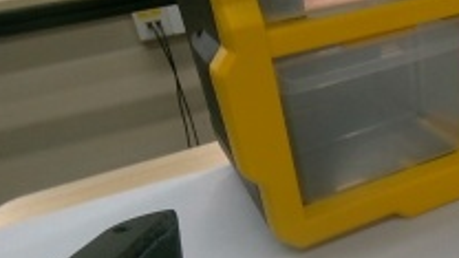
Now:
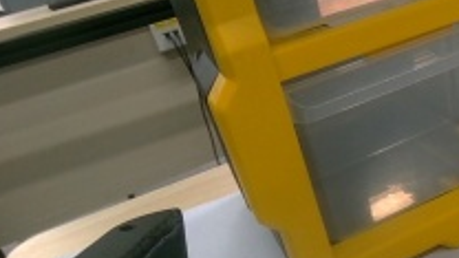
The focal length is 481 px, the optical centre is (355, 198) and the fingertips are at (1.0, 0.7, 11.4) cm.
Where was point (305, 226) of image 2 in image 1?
[282, 184]
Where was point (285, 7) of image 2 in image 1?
out of view
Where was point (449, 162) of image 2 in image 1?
[408, 146]
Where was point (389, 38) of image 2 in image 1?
[363, 32]
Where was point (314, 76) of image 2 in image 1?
[299, 57]
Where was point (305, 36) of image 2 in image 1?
[294, 23]
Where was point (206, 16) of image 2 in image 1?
out of view
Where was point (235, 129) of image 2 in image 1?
[231, 92]
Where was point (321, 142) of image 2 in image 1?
[301, 113]
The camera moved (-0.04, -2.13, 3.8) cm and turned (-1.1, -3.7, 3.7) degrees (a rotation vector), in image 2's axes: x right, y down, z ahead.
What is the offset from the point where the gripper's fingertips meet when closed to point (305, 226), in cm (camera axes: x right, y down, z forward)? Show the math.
Same point in image 1: (282, 184)
Lens distortion: small
Without the rotation = (282, 184) rotated by (1.1, 3.7, -3.7) degrees = (312, 179)
Shift in y = 179 - 226 = -47 px
Pixels from centre = 179 - 198 = -19 px
Depth = (focal length * move down - pixels from centre * move ahead) / shift = (481 * (-2.13) - (-19) * 3.8) / (-47) = (-1024.53 - (-72.2)) / (-47) = -952.33 / (-47) = 20.3 cm
Right of the camera = (x - centre x) * depth / focal length = (305 - 355) * 20.3 / 481 = -2.1 cm
Down from the camera = (y - centre y) * depth / focal length = (226 - 198) * 20.3 / 481 = 1.2 cm
From the fingertips = (right, down, depth) - fingertips = (-2.1, 1.2, 20.3) - (1.0, 0.7, 11.4) = (-3.1, 0.5, 8.9) cm
Between the fingers? no
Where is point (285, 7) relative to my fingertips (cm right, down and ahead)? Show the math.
Same point in image 1: out of view, so can't triangulate
Depth: about 16.8 cm
Right of the camera = (x - centre x) * depth / focal length = (285 - 355) * 16.8 / 481 = -2.4 cm
Down from the camera = (y - centre y) * depth / focal length = (7 - 198) * 16.8 / 481 = -6.7 cm
From the fingertips = (right, down, depth) - fingertips = (-2.4, -6.7, 16.8) - (1.0, 0.7, 11.4) = (-3.4, -7.4, 5.4) cm
Between the fingers? no
